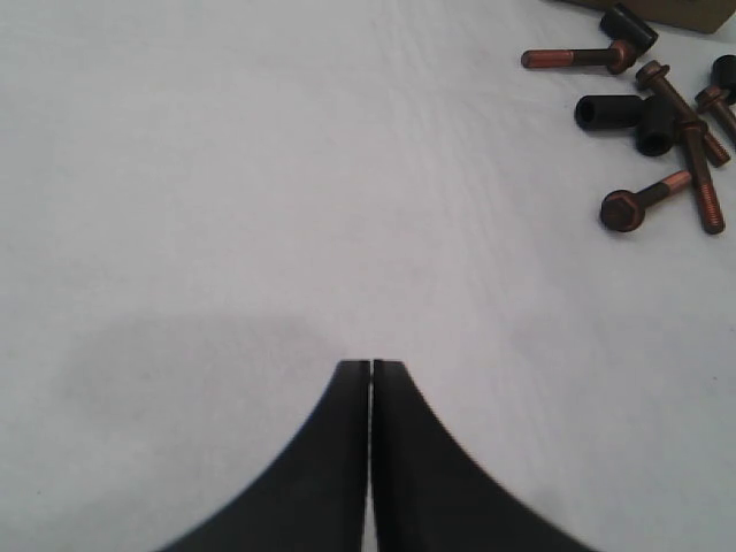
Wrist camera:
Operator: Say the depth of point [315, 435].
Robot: 8.6 cm.
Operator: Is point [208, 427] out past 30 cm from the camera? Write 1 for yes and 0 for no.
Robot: 0
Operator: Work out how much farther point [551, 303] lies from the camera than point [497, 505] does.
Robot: 17.4 cm.
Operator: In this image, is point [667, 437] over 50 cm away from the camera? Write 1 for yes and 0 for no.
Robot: 0
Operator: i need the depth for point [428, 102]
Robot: 29.0 cm.
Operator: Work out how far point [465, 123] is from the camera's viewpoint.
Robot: 29.0 cm.
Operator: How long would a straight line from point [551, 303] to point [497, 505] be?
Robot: 18.5 cm.
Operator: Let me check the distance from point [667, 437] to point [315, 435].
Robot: 19.0 cm.
